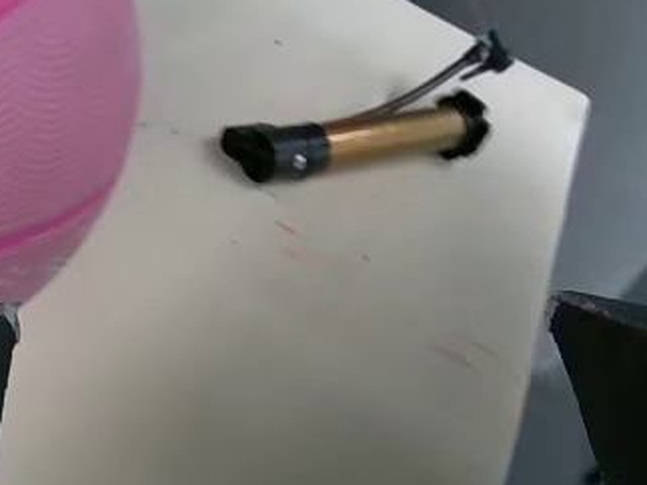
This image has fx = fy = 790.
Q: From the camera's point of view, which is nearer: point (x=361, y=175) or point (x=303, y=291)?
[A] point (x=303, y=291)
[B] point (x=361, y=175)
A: A
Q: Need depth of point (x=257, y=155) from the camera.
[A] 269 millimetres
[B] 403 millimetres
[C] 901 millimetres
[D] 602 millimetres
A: B
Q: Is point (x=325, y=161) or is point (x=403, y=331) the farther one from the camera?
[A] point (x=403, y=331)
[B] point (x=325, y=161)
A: B
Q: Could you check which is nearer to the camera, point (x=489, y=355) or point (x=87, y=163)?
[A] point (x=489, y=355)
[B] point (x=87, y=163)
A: B
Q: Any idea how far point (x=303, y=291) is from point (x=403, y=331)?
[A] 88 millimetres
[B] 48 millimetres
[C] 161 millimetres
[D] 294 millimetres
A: B
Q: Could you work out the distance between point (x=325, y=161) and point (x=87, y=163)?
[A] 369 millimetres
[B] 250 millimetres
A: B
